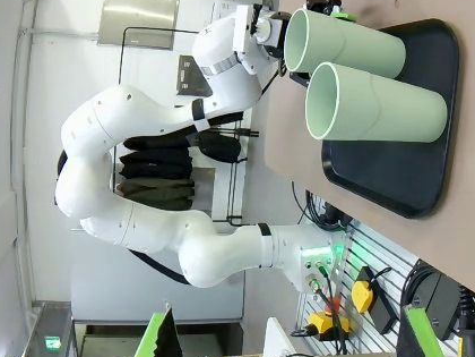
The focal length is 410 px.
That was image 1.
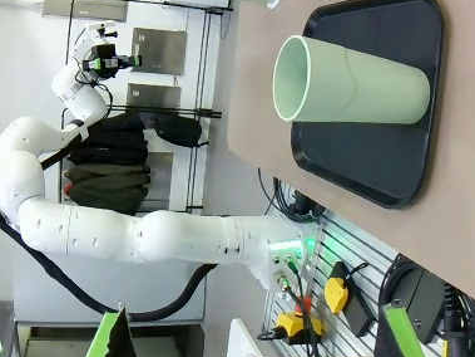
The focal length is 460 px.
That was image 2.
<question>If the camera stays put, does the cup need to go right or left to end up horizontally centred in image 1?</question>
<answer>left</answer>
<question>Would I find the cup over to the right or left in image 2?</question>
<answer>right</answer>
